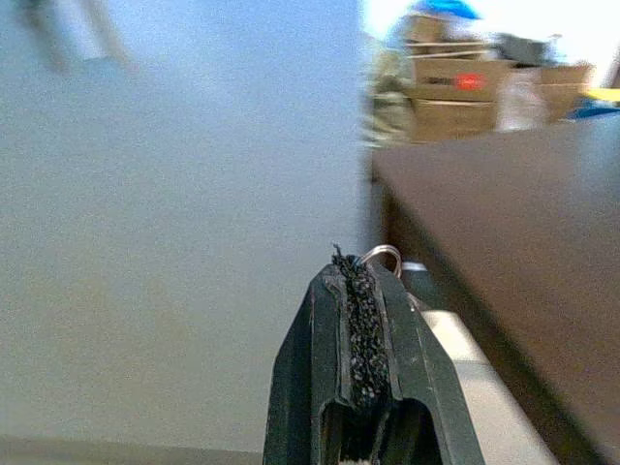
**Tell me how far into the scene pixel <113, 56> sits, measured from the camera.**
The estimated depth of pixel <113, 56> from the camera is 0.340 meters.

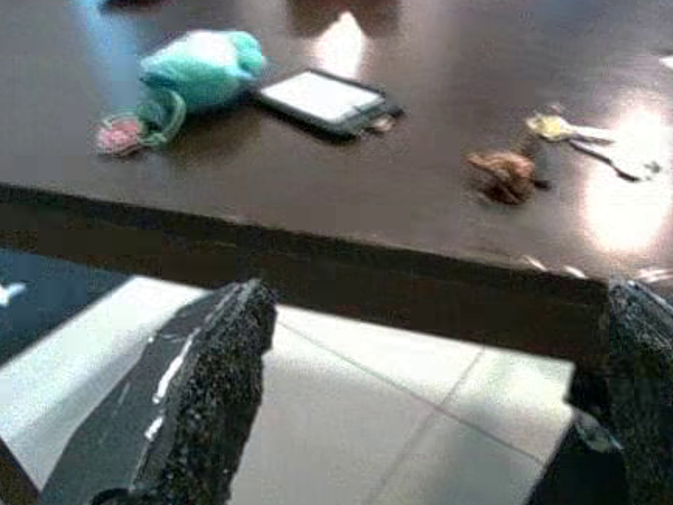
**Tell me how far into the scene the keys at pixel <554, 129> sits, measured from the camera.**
The estimated depth of the keys at pixel <554, 129> from the camera is 0.385 meters.

